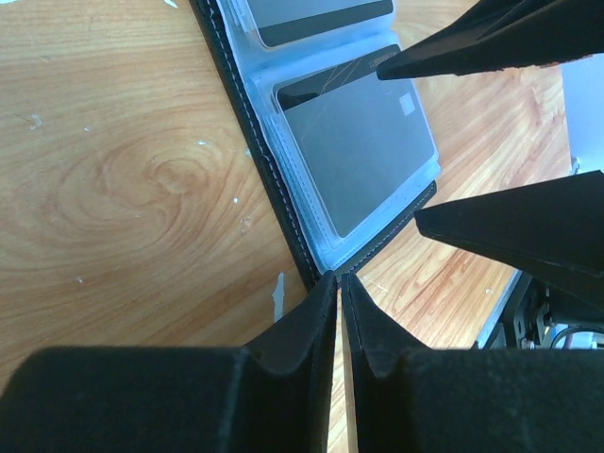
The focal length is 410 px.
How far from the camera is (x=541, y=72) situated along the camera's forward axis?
41.7cm

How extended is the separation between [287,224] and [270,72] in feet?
0.160

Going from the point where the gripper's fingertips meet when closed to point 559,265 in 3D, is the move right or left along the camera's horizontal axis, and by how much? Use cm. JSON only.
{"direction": "right", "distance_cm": 6.9}

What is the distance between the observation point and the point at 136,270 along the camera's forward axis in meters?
0.105

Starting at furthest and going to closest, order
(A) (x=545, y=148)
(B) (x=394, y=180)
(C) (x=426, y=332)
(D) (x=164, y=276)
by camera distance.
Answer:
(A) (x=545, y=148) > (C) (x=426, y=332) > (B) (x=394, y=180) > (D) (x=164, y=276)

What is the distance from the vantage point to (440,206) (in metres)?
0.165

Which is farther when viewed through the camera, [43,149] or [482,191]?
[482,191]

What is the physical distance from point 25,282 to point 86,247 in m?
0.013

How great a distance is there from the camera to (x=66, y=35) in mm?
96

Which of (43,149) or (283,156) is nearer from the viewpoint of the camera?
(43,149)

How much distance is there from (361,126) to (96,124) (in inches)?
3.66

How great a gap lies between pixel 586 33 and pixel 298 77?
0.083 m

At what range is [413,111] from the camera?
18.5cm

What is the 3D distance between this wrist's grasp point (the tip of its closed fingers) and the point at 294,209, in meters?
0.032

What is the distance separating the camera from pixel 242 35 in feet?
0.404

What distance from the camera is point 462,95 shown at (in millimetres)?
258

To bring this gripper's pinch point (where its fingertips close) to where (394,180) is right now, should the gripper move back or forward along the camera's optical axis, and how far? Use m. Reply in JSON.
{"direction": "forward", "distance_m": 0.023}

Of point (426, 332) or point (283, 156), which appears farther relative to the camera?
point (426, 332)

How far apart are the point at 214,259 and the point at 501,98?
0.293 m

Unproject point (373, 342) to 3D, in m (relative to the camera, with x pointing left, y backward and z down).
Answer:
(-0.015, -0.085, 0.024)

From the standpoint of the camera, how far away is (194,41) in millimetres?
119

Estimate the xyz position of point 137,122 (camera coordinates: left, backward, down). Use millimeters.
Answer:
(41, -106, -26)

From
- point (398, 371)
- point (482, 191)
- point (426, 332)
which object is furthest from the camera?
point (482, 191)

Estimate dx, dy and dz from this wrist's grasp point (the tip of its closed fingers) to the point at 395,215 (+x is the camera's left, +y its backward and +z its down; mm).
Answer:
(-28, -24, -25)

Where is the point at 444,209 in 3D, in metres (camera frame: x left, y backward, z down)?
(-0.058, -0.163, -0.007)

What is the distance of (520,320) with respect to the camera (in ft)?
1.024

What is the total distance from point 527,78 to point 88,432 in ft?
1.459
